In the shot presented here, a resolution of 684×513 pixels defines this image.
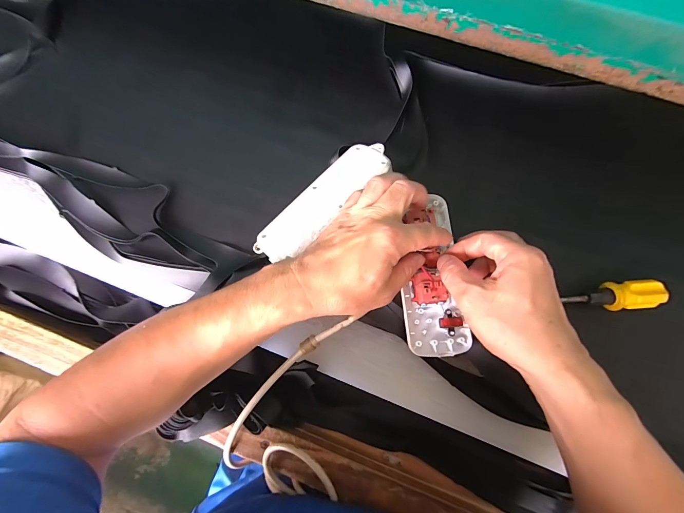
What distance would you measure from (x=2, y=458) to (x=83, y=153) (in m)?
0.314

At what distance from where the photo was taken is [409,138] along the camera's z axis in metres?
0.345

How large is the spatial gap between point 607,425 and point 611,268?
20.2cm

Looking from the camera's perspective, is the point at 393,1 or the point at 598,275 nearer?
the point at 393,1

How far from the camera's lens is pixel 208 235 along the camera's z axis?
320 mm

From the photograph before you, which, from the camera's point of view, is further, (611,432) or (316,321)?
(316,321)

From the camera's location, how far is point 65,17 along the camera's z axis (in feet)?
1.280

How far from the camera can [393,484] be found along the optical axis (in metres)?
0.301

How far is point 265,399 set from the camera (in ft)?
0.998

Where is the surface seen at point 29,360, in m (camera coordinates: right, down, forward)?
(-0.339, 0.112, 0.329)

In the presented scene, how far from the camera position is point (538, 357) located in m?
0.200

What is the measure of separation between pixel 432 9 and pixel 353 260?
23.6 cm

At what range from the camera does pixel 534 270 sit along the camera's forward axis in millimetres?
217

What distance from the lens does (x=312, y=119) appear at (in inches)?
14.65

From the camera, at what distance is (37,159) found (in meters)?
0.340

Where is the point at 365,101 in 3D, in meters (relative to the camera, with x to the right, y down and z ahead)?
(0.029, -0.189, 0.371)

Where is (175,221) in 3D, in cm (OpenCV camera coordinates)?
(-17.7, -3.7, 32.4)

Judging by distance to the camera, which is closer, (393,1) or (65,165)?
(393,1)

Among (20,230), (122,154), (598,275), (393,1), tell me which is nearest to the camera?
(393,1)

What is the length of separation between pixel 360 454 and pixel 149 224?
1.079 ft

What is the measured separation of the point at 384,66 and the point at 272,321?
0.339m

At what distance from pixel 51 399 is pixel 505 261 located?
0.330 m

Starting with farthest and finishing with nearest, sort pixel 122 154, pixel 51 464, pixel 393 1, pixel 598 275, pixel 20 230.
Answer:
1. pixel 20 230
2. pixel 122 154
3. pixel 598 275
4. pixel 393 1
5. pixel 51 464
